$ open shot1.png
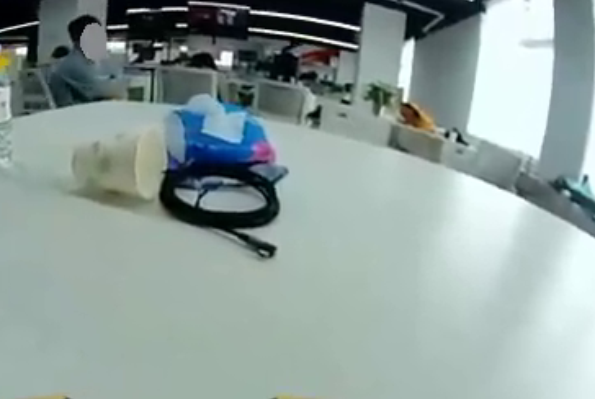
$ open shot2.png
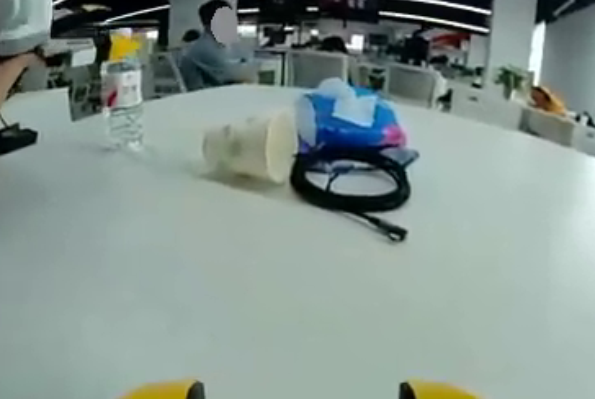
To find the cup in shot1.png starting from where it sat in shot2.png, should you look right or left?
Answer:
Left
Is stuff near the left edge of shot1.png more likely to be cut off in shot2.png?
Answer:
No
